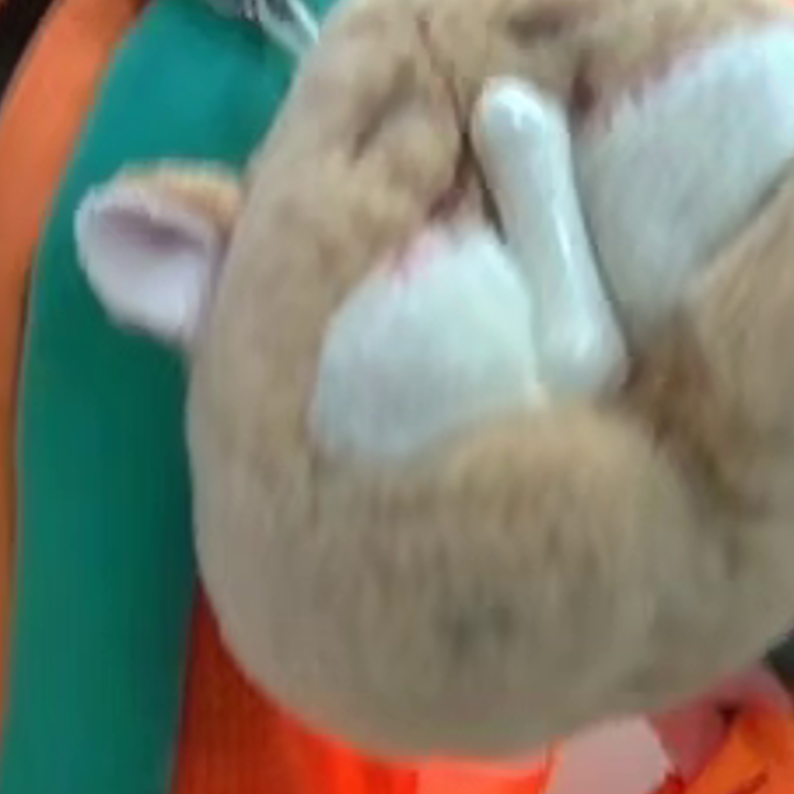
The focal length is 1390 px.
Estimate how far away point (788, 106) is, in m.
0.110
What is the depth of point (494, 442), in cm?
10.7
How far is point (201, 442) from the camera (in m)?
0.118
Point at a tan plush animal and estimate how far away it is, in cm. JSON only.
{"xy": [547, 316], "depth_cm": 11.2}
